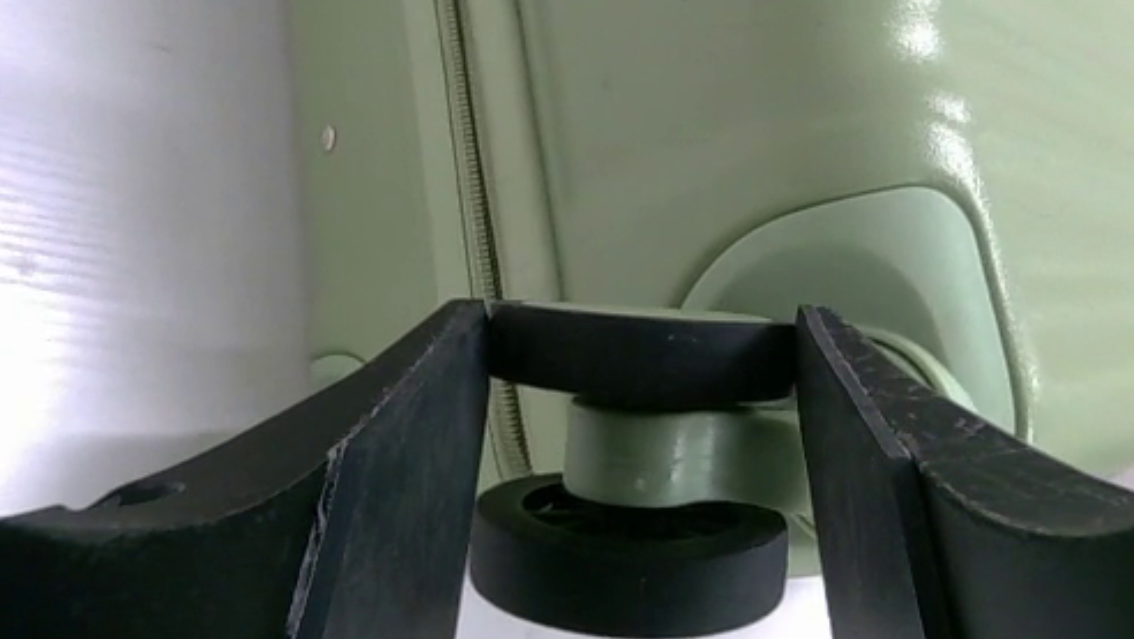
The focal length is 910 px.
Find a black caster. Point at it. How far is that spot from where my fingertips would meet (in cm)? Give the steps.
Where the fingertips would meet: at (648, 323), depth ≈ 14.9 cm
Black caster: at (568, 564), depth ≈ 12.6 cm
Ahead = object depth - fingertip depth = 12.6 - 14.9 = -2.3 cm
Right of the fingertips ≈ -1.0 cm
Down from the fingertips ≈ 3.1 cm
Total distance = sqrt(ahead^2 + right^2 + down^2) = sqrt((-2.3)^2 + (-1.0)^2 + 3.1^2) = 4.0 cm
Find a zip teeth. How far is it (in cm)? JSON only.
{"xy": [505, 418], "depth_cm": 18.4}
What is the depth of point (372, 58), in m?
0.282
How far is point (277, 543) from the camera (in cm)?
7.1
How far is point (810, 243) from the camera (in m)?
0.175
